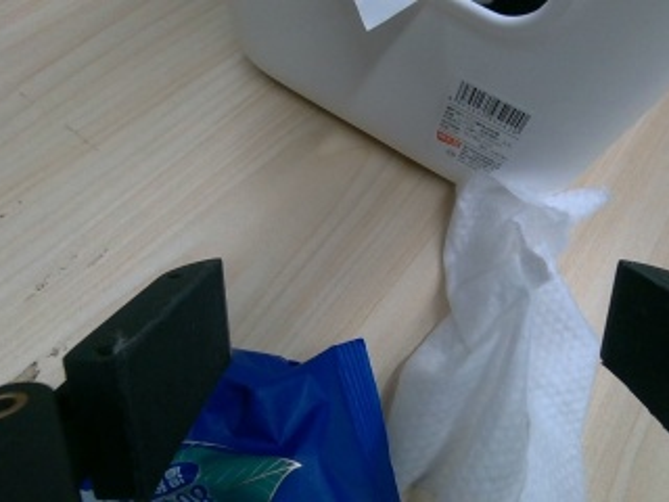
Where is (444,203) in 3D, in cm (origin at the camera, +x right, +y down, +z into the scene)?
(4.8, -2.0, 19.4)

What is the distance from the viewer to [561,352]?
15.9 centimetres

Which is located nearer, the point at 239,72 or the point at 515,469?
the point at 515,469

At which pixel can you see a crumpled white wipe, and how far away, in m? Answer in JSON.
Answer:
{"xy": [502, 377], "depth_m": 0.147}

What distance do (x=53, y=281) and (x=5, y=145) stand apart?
6.5 cm

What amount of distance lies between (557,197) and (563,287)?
3.9 cm

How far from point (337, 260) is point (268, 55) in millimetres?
92

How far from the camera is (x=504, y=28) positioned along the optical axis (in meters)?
0.124

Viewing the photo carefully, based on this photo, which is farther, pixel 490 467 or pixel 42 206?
pixel 42 206

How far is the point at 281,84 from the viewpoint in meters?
0.216

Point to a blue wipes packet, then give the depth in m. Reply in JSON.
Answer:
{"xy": [279, 429], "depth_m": 0.102}

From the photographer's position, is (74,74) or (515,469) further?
(74,74)

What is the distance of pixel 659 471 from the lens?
0.153m

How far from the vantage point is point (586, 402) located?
0.514ft

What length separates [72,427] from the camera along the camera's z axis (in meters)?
0.065

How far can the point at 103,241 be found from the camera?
0.586 ft

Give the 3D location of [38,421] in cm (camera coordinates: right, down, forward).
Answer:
(-3.6, 2.1, 5.8)

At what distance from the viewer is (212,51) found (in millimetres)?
221

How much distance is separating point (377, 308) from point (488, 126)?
7.8 centimetres
